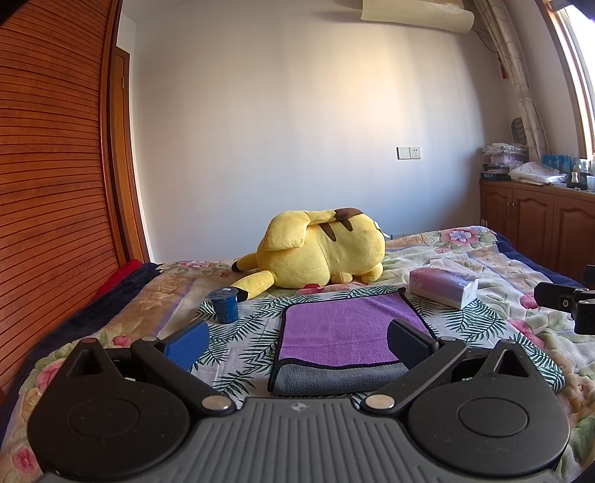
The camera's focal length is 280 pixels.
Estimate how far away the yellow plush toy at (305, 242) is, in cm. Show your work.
True size ≈ 21.3 cm
Edges: (301, 211), (311, 284)
Size in pixels = √((311 − 301)² + (284 − 211)²) = 74 px
Distance = focal length × true size ÷ size in pixels = 280 × 21.3 ÷ 74 = 80.6 cm
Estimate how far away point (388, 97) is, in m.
1.57
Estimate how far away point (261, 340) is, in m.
0.52
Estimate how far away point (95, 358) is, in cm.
7.2
